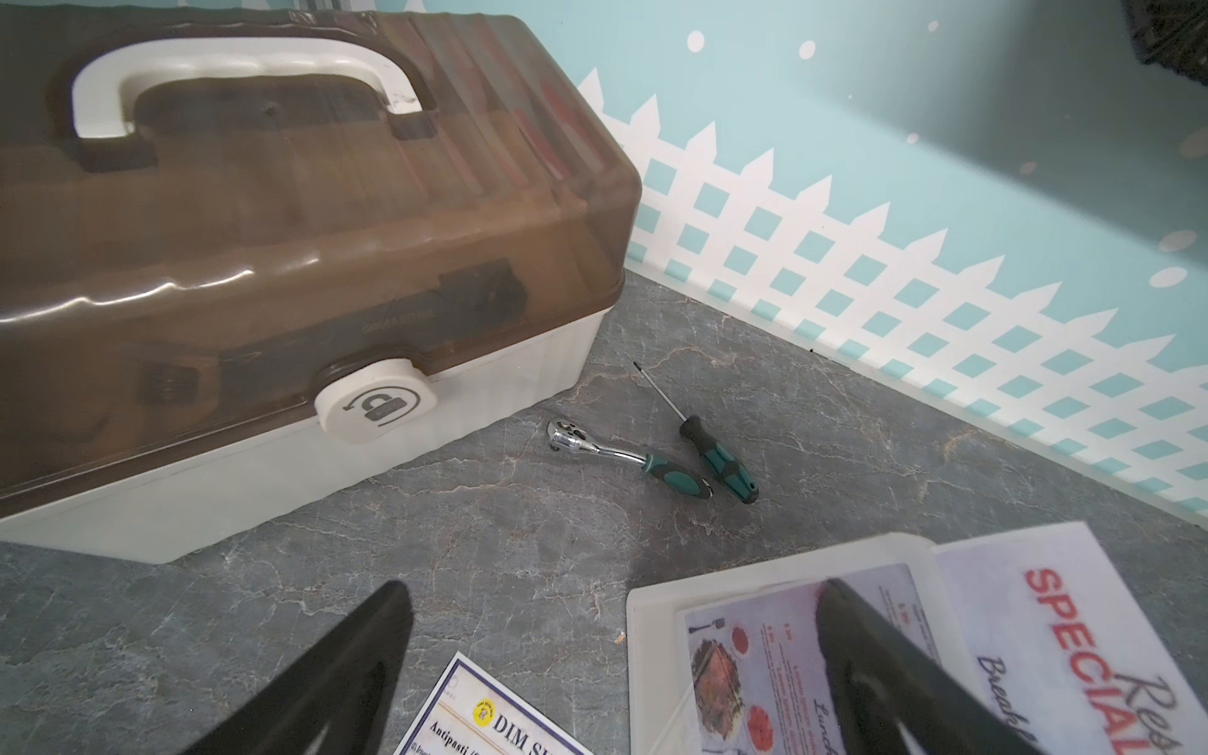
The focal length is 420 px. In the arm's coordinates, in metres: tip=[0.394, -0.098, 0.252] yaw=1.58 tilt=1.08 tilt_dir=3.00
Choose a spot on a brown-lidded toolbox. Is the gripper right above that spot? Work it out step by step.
Brown-lidded toolbox: pixel (316, 211)
Where the gripper would land: (517, 649)
Offset right in the image ≈ -0.109 m
Offset up in the image ≈ 0.125 m
Image right, in the arm's axes = (cos(yaw), sin(yaw)) = (cos(1.58), sin(1.58)) = (-0.009, 1.000)
Image up, in the arm's axes = (-sin(yaw), cos(yaw)) = (-1.000, -0.009)
Move = offset right × image right + offset up × image up = -0.109 × (-0.009, 1.000) + 0.125 × (-1.000, -0.009) = (-0.124, -0.110) m
Goal = tip + move = (0.394, -0.098) + (-0.124, -0.110) = (0.270, -0.208) m
Distance to move = √((-0.124)² + (-0.110)²) = 0.166 m
Lined up (within 0.02 m)? 0.166 ≥ 0.02, so no
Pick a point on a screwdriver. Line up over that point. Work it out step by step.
Screwdriver: pixel (732, 473)
Where the gripper would land: (517, 649)
Offset right in the image ≈ 0.169 m
Offset up in the image ≈ 0.122 m
Image right, in the arm's axes = (cos(yaw), sin(yaw)) = (cos(1.58), sin(1.58)) = (-0.009, 1.000)
Image up, in the arm's axes = (-sin(yaw), cos(yaw)) = (-1.000, -0.009)
Move = offset right × image right + offset up × image up = 0.169 × (-0.009, 1.000) + 0.122 × (-1.000, -0.009) = (-0.124, 0.168) m
Goal = tip + move = (0.394, -0.098) + (-0.124, 0.168) = (0.270, 0.070) m
Distance to move = √((-0.124)² + 0.168²) = 0.209 m
Lined up already (within 0.02 m)? 0.209 ≥ 0.02, so no
